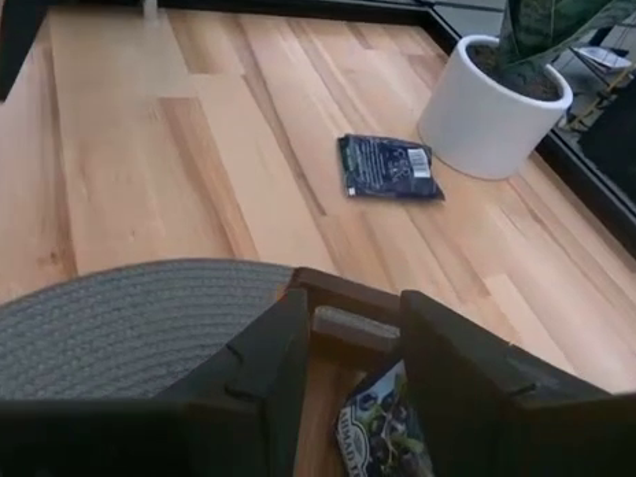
what's the side-to-side gap from the fingers to the printed dark sachet at pixel 372,420
-> 1.0 cm to the right
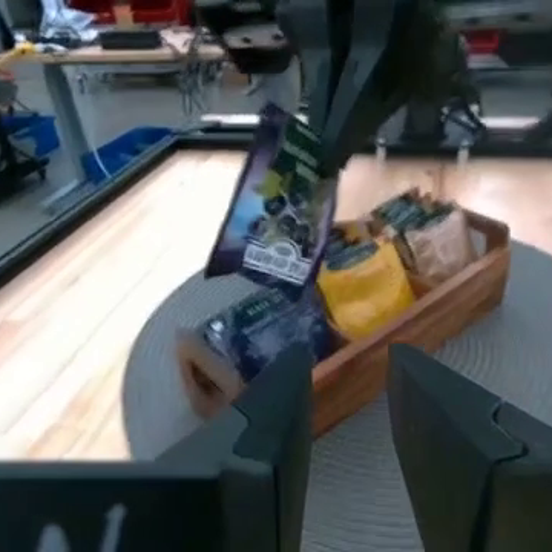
what's the side-to-side gap from the fingers to the wooden tray at pixel 425,315
A) 6.6 cm to the right B) 6.6 cm to the left
-> A)
